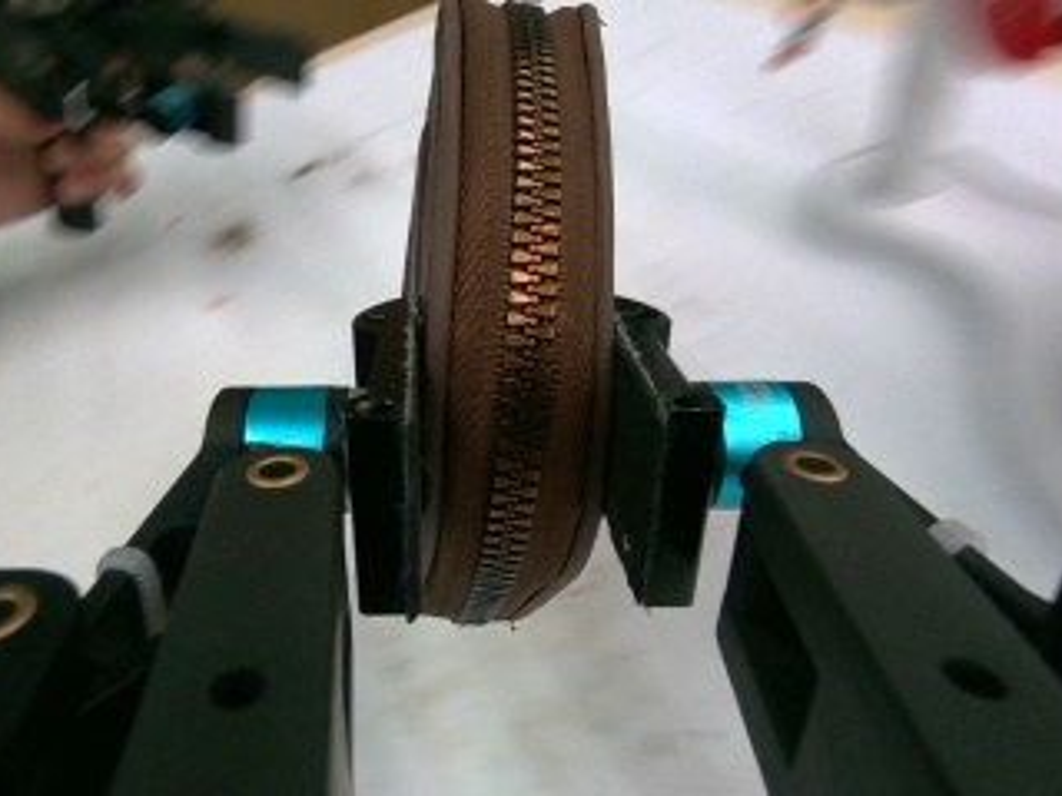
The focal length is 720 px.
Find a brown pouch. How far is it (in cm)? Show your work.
Location: (509, 273)
Endpoints: (423, 311), (608, 311)
Apparent span = 608 - 423 = 185 px
Real span ≈ 2.4 cm
Distance = focal length × real span / apparent span = 720 × 2.4 / 185 = 9.3 cm
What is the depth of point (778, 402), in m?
0.088
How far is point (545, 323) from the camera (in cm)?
9.0
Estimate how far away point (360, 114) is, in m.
0.457
